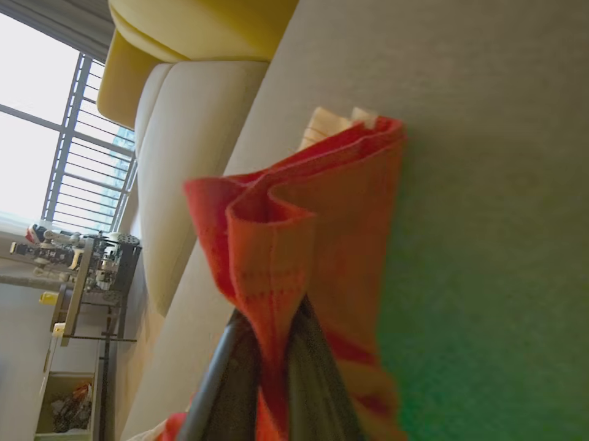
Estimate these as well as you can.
(1) I'd like to know which is nearer the camera: the point at column 135, row 342 or the point at column 94, row 49.
Solution: point at column 135, row 342
(2) Estimate depth: the point at column 70, row 403. Give it in feet. Round it.
Solution: 6
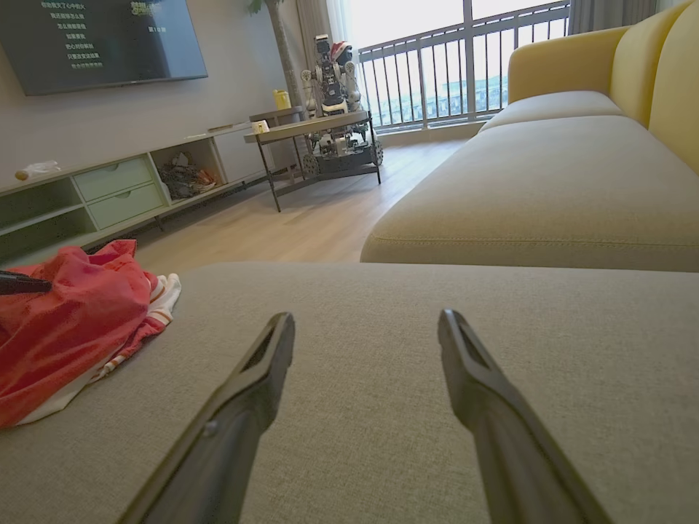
(3) I'd like to know which is nearer the camera: the point at column 17, row 288 or the point at column 573, row 393.
Solution: point at column 573, row 393
(4) Estimate depth: the point at column 649, row 93. Give it in feet. Round it.
Solution: 4
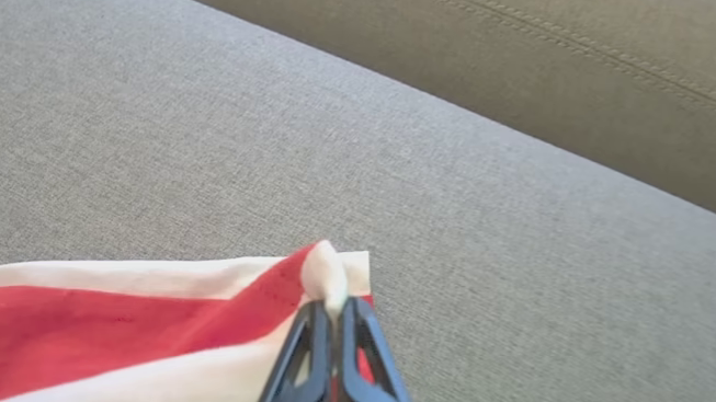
(5) Estimate depth: the point at column 307, row 110. Give it in feet. Round it.
Solution: 1
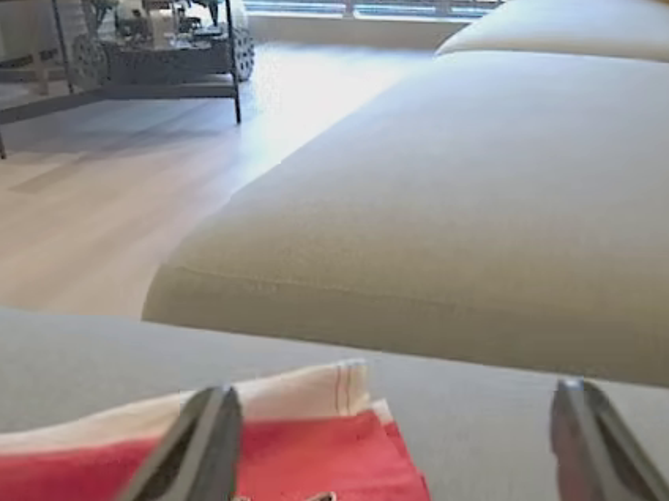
(6) Estimate depth: the point at column 333, row 95. Give it in feet. Round it.
Solution: 8
